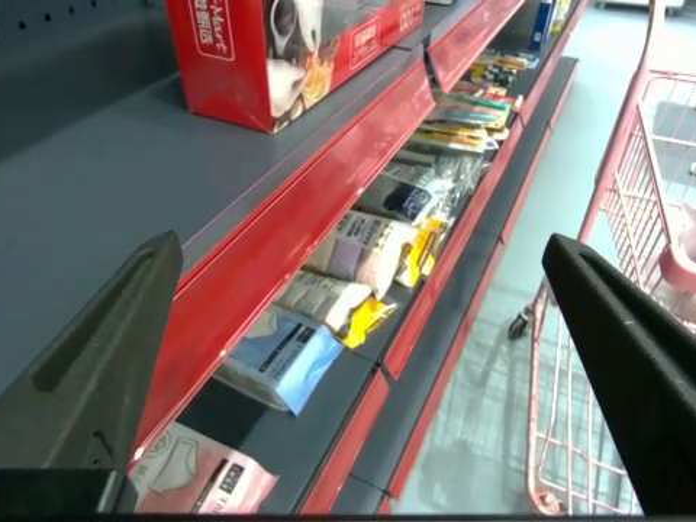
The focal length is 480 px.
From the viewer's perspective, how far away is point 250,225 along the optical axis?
8.64 inches

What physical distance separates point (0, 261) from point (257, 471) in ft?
1.292

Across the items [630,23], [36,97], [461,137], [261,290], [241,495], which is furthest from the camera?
[630,23]

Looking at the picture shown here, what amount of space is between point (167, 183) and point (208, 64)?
7.5 cm

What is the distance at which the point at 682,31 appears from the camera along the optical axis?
312.6 centimetres

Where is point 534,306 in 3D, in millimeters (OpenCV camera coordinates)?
(495, 123, 1299)

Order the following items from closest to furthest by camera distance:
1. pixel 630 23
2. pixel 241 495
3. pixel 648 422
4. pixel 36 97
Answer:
pixel 648 422 < pixel 36 97 < pixel 241 495 < pixel 630 23

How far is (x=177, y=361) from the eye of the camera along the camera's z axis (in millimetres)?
186

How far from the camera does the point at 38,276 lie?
0.651 feet

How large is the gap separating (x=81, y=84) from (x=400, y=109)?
0.236 meters

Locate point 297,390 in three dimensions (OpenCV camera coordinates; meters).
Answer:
(-0.065, 0.166, 0.607)

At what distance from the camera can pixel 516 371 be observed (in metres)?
1.283

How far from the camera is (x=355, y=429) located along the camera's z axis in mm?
619

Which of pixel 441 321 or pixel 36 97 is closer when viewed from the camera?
pixel 36 97

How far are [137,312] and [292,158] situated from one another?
0.549 feet

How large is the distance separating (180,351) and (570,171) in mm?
2080

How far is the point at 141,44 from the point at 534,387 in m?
1.022

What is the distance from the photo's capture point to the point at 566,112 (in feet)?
7.734

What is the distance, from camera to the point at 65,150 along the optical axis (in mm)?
279

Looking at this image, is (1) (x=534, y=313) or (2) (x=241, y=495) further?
(1) (x=534, y=313)

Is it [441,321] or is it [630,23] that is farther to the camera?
[630,23]

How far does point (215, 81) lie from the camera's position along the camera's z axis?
0.271m

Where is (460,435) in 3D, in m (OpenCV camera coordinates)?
(0.263, 0.414, 1.138)
